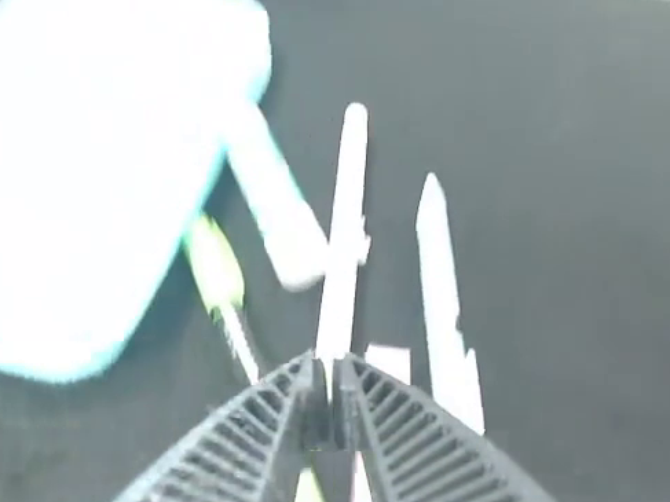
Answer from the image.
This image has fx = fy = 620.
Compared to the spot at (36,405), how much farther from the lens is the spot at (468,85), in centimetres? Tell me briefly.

It's 9.3 centimeters deeper.

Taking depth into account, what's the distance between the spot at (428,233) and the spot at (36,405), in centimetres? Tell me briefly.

Looks like 16.0 centimeters.

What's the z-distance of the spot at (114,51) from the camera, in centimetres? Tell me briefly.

It's about 31.7 centimeters away.

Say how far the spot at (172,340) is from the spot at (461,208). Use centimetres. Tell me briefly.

Just about 13.2 centimeters.

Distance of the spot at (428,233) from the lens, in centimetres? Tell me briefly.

Around 26.3 centimeters.

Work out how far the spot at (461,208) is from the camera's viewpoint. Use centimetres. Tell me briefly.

Close to 27.2 centimeters.

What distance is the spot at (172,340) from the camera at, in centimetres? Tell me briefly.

Around 23.5 centimeters.

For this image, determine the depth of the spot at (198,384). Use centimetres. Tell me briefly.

22.5 centimeters from the camera.

